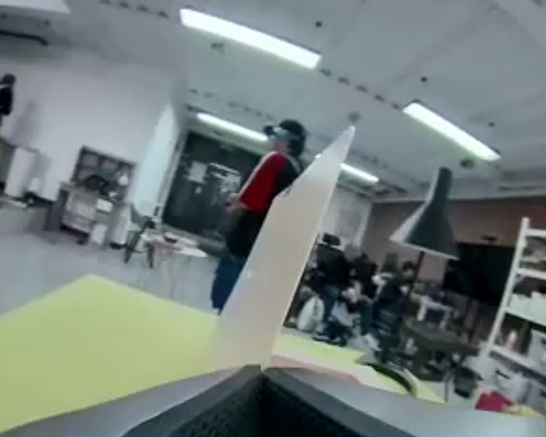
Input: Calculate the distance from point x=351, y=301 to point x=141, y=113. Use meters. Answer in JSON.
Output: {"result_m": 4.07}
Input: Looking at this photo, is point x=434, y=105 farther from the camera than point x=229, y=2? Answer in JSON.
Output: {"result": true}
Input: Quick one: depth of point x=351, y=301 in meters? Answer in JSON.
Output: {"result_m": 3.63}
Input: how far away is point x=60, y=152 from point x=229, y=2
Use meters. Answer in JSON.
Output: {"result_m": 3.20}
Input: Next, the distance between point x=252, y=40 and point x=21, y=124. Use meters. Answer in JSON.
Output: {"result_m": 3.78}
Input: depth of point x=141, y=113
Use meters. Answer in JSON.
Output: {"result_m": 3.93}
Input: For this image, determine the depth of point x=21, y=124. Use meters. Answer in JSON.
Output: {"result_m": 3.32}
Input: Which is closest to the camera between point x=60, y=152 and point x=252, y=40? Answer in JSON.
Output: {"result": "point x=252, y=40"}
